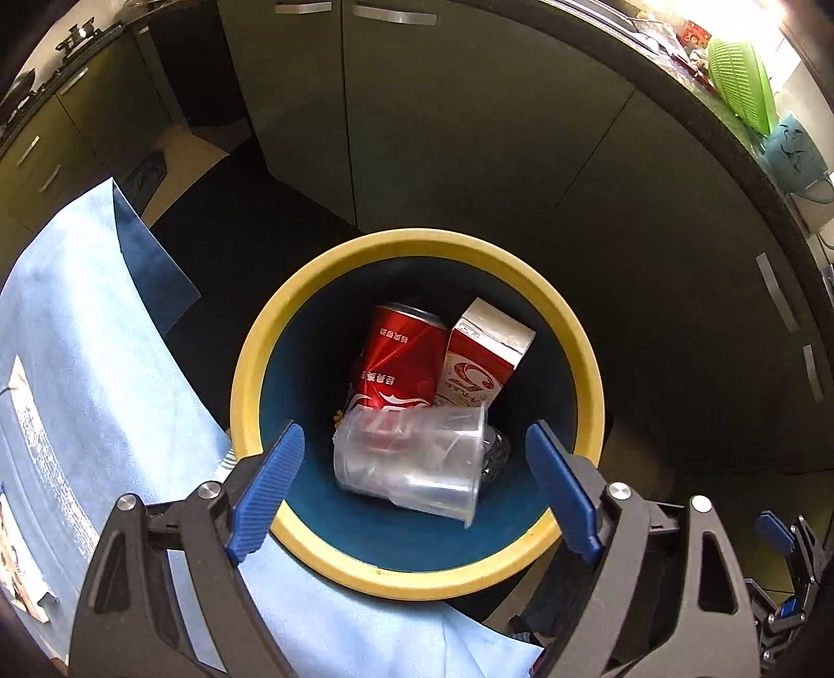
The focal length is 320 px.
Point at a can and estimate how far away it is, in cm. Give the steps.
Position in the image: (398, 365)
Endpoints: (388, 408), (415, 308)
Apparent size = sqrt((415 - 388)**2 + (408 - 308)**2) = 104 px
Actual size ~ 7.5 cm
Depth = focal length * actual size / apparent size = 320 * 7.5 / 104 = 23.1 cm
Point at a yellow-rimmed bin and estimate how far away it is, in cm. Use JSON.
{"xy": [250, 359], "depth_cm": 17.1}
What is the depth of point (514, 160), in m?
0.38
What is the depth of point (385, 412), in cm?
22.4
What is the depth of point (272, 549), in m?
0.13
